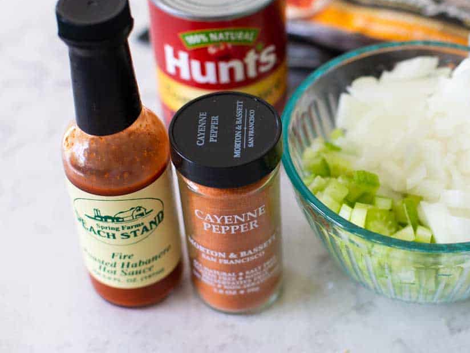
### Along the viewing direction, how far away is the packaged sausage at 444,2 in centimetres? Number only.
73.8

### How far does the hot sauce bottle at 116,156 lie from the point of view of this shot in centimetres? Number only.
54.0

### Range to the glass mixing bowl at 385,251 in centimetres? Number only.
55.0

### Estimate depth: the red powdered spice in jar at 230,198. Report lengths in centimetres. Number only.
54.0

